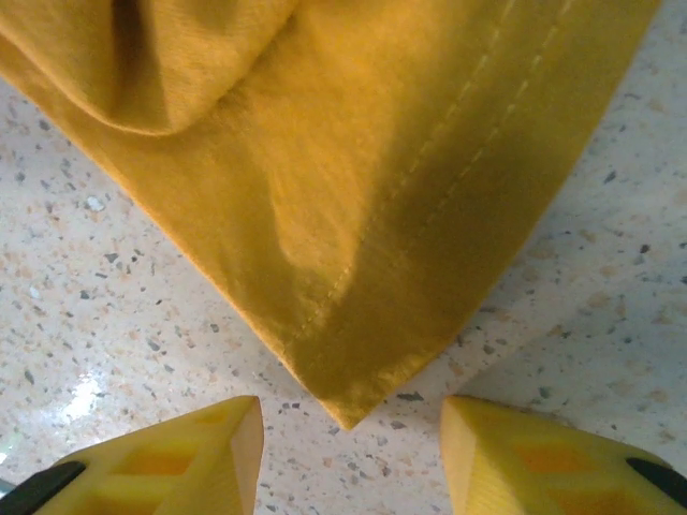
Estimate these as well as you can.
### how far the spot at (273, 63) from the spot at (114, 221)
A) 3.3 centimetres B) 1.1 centimetres C) 5.6 centimetres D) 1.9 centimetres
C

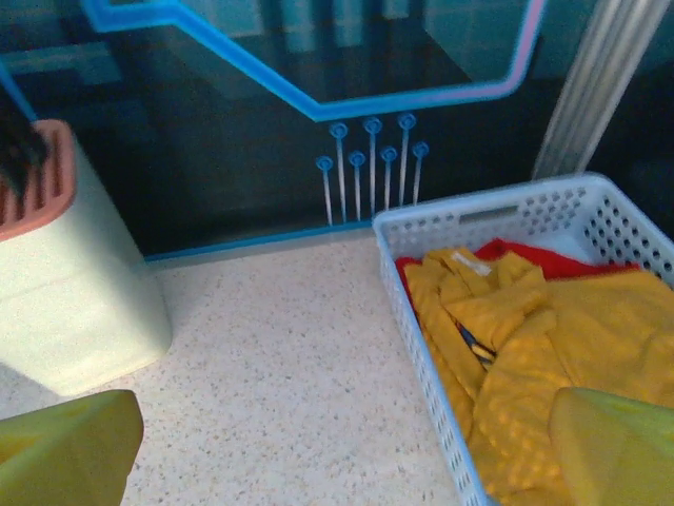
### how far the spot at (32, 404) from the spot at (43, 313)
A) 9.2 centimetres B) 14.9 centimetres
B

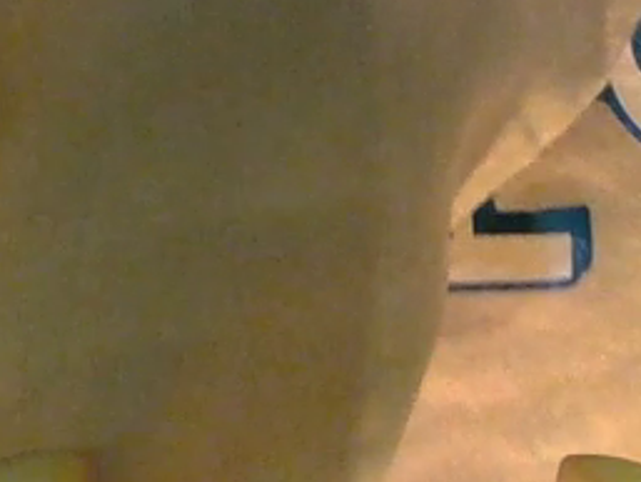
### how far the spot at (288, 133) from the spot at (440, 1)
2.1 centimetres

